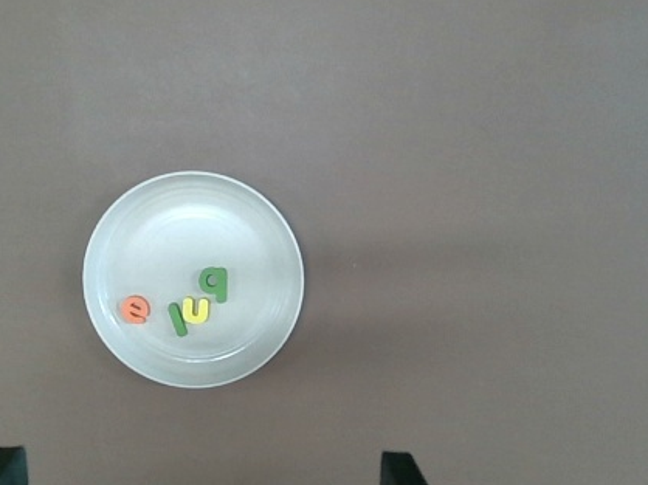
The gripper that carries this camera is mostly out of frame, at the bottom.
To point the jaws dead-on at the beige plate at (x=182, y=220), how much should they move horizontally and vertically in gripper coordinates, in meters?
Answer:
left by 0.046; up by 0.037
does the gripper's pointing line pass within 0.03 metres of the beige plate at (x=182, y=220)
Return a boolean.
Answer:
false
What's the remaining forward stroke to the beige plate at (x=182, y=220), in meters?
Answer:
0.393
